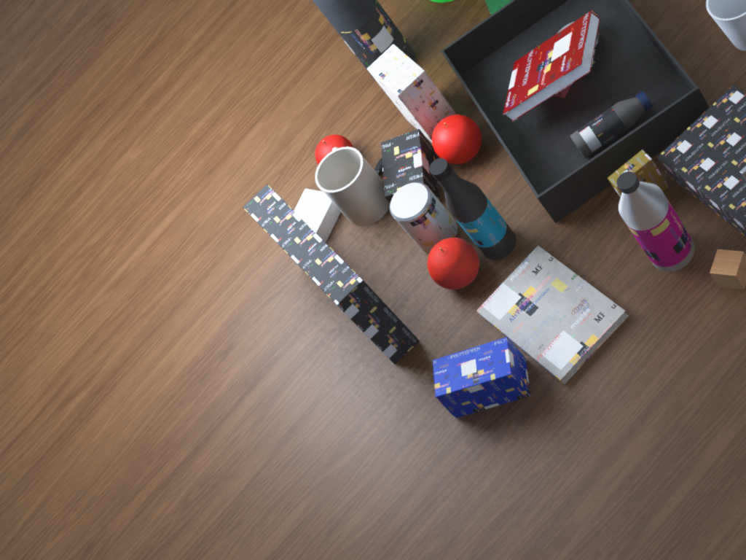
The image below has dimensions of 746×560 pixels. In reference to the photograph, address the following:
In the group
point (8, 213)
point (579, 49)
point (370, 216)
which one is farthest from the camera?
point (8, 213)

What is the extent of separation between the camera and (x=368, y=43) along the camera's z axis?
2995 mm

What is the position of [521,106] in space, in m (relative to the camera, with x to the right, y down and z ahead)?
(0.243, -0.282, 2.811)

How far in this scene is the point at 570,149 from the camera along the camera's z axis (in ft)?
9.223

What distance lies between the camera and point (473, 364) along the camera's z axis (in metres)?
2.594

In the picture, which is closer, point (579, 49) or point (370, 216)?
point (579, 49)

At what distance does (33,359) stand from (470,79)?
0.946 metres

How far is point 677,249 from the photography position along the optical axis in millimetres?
2562

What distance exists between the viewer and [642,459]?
2464mm

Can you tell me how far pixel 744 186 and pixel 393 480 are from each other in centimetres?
69.1

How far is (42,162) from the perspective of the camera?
3.430 metres

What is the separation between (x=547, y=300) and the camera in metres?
2.663

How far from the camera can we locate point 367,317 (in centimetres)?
266.2

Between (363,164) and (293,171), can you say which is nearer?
(363,164)

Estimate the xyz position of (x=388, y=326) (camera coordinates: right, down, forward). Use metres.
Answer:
(0.025, 0.072, 2.700)

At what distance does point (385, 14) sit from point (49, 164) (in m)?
0.814

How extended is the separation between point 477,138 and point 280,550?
751 millimetres

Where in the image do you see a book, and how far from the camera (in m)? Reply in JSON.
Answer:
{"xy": [552, 314], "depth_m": 2.645}

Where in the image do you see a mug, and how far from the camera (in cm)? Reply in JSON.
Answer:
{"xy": [352, 186], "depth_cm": 285.6}
